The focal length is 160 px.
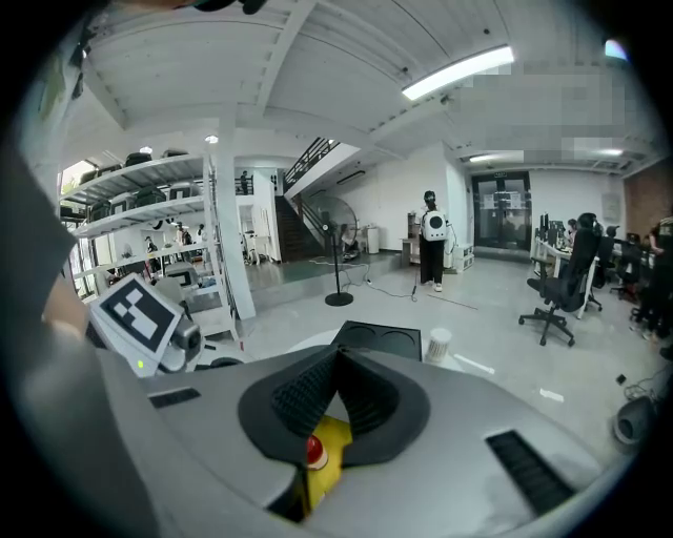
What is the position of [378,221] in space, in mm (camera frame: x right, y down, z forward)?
(1202, -1294, 4477)

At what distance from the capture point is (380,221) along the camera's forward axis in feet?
14.495

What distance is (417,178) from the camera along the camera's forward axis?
10.529 feet

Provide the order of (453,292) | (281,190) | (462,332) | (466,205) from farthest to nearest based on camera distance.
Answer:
1. (281,190)
2. (466,205)
3. (453,292)
4. (462,332)

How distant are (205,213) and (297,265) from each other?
2.483m

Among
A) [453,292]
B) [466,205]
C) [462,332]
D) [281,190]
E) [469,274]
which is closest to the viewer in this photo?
[462,332]

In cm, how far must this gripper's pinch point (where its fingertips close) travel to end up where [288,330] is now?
177.8

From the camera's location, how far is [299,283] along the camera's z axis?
2414mm

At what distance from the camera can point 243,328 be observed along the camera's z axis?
167.8 centimetres

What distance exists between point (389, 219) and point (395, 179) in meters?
1.078

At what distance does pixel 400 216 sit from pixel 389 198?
0.616m

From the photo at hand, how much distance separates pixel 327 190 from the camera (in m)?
6.079

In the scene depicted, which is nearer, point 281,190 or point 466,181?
point 466,181

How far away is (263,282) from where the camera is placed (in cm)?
247.6

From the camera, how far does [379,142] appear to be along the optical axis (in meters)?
2.739

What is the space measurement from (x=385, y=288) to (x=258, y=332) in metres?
2.032

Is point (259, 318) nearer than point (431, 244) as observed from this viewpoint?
Yes

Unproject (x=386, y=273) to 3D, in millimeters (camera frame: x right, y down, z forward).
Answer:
(1091, 190, 3406)

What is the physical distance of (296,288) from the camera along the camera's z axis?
7.867 feet

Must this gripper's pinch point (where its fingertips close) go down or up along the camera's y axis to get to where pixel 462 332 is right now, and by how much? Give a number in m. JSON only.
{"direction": "down", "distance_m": 0.622}

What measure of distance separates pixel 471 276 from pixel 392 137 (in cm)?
325.9

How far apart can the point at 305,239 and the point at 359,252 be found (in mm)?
1828

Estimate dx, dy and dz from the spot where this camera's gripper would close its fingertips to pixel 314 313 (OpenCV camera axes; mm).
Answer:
(-280, 578, 1885)

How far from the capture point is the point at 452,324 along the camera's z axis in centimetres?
143.5

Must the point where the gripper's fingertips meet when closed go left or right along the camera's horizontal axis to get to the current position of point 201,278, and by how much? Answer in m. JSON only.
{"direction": "left", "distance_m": 1.371}

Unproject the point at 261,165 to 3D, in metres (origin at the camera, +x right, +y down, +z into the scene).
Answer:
(-3.690, -4.865, 6.538)

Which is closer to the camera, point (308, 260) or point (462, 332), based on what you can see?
point (462, 332)
